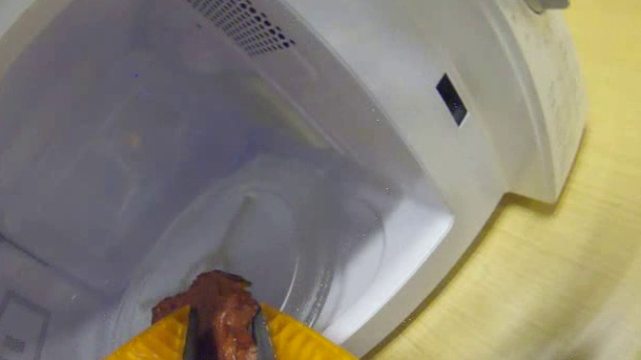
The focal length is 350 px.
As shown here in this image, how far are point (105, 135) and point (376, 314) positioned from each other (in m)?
0.268

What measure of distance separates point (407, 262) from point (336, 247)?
44 millimetres

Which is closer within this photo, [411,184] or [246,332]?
[246,332]

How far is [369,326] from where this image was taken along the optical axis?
16.3 centimetres

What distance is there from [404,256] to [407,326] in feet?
0.168

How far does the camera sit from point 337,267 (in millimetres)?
183

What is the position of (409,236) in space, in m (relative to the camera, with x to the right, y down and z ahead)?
(0.048, 0.033, 0.172)

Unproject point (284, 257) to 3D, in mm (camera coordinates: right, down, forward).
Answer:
(-21, 54, 203)

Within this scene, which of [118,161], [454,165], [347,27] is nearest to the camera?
[347,27]

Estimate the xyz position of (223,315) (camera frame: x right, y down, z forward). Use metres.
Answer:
(-0.035, 0.062, 0.121)

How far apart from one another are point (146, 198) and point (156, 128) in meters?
0.083

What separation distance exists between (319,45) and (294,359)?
0.118 m

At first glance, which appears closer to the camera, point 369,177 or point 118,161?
point 369,177

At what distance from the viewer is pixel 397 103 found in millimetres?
122

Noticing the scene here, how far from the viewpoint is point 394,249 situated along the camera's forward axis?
6.82 inches

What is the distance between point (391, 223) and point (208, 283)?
10.2 centimetres

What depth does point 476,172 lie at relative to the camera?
0.525 feet

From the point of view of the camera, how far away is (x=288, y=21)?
0.099m

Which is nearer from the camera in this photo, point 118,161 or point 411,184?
point 411,184

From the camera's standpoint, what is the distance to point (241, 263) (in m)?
0.216

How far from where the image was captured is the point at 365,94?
4.65 inches

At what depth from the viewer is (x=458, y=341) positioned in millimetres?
146

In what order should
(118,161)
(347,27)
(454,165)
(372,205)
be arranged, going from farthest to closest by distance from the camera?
(118,161) → (372,205) → (454,165) → (347,27)
